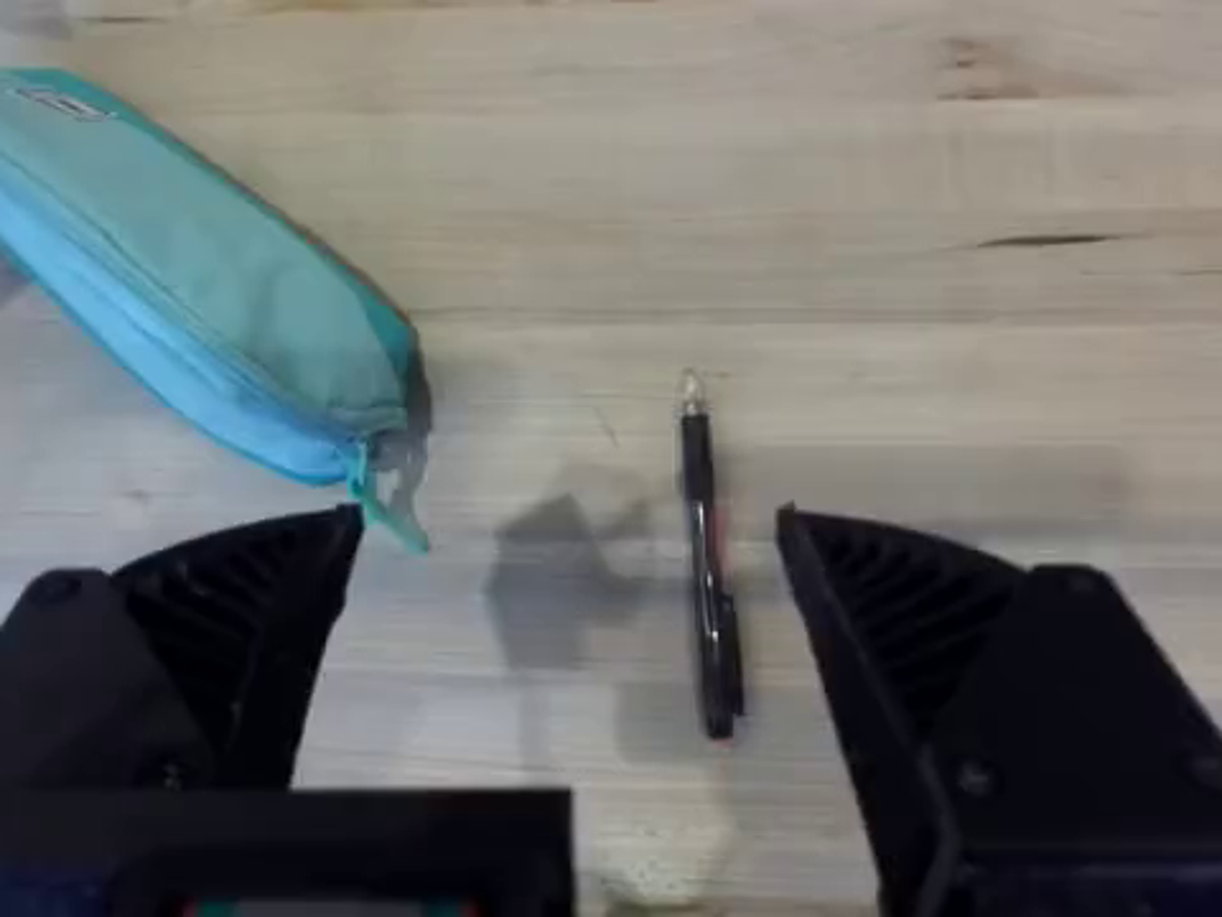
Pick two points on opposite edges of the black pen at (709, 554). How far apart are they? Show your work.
Actual span ≈ 14.6 cm
Edge pixels: (694, 372), (725, 740)
Span in pixels = √((725 − 694)² + (740 − 372)²) = 369 px
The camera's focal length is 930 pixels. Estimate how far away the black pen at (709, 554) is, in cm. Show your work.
Distance from the camera = focal length × actual span / span in pixels = 930 × 14.6 / 369 = 36.8 cm
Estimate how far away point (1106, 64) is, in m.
0.375
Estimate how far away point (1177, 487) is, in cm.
36.2
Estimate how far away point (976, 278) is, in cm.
37.4
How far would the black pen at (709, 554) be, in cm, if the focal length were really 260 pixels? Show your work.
Distance from the camera = focal length × actual span / span in pixels = 260 × 14.6 / 369 = 10.3 cm
